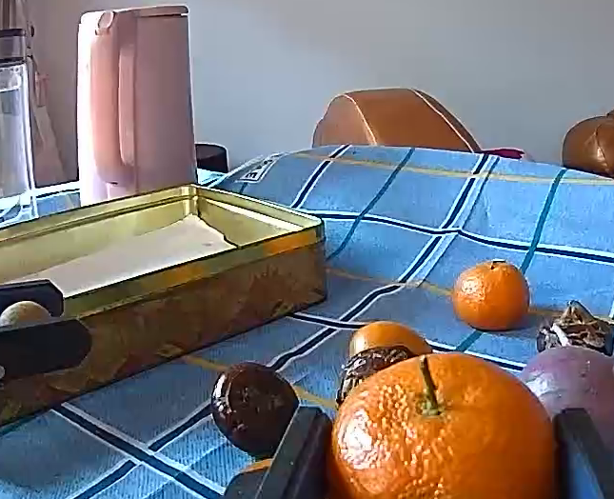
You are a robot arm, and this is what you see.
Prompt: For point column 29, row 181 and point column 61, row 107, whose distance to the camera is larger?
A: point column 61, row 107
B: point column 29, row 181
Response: A

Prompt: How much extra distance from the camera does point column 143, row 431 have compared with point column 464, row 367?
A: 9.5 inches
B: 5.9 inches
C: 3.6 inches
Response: B

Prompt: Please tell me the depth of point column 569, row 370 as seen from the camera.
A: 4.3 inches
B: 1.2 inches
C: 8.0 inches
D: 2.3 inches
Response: C

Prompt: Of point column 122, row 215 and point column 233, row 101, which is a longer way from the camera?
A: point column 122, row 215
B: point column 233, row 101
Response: B

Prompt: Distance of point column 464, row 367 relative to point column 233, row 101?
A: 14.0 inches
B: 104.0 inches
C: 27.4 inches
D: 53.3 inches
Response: B

